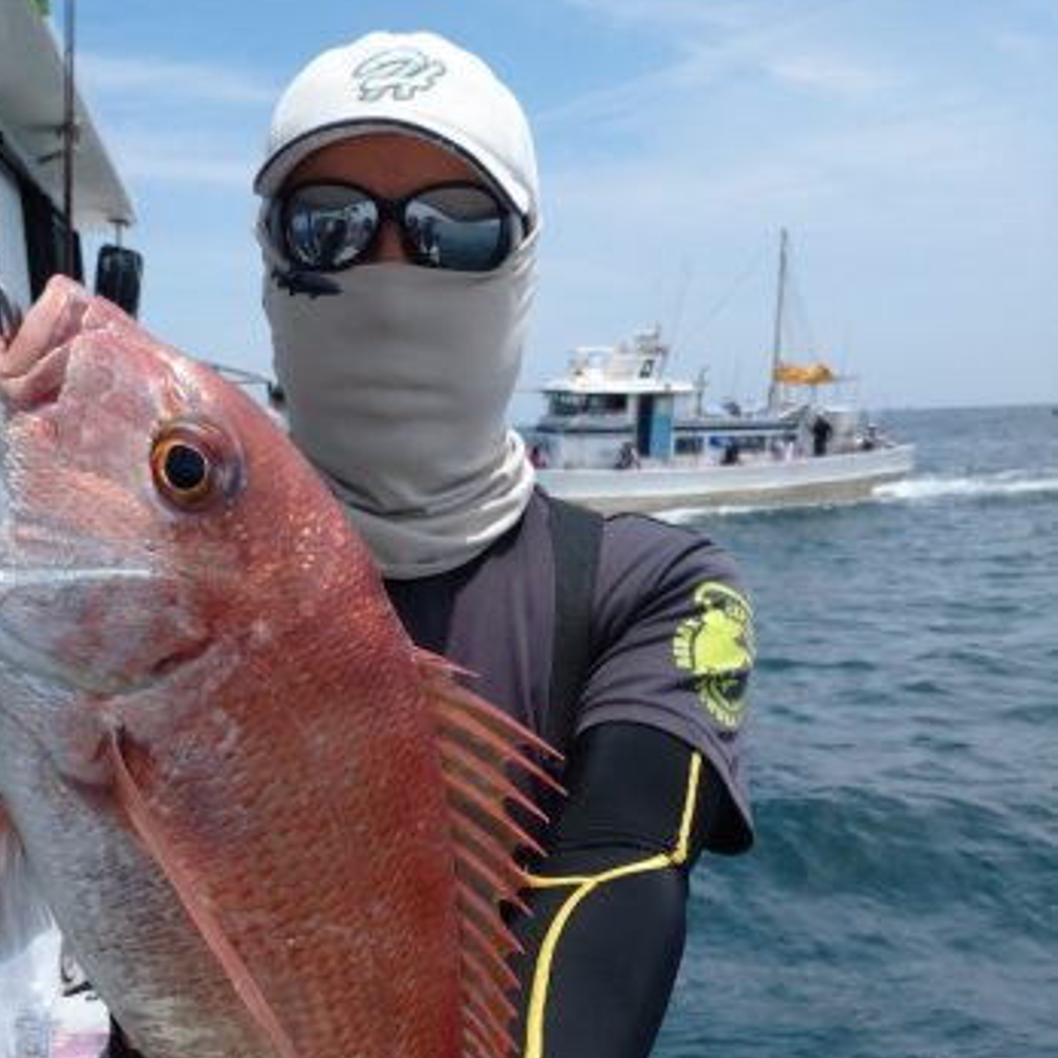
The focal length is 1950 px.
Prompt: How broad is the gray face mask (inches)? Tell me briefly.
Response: Best guess: 7.9 inches.

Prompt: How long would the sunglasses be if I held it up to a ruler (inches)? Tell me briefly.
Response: Somewhere around 6.1 inches.

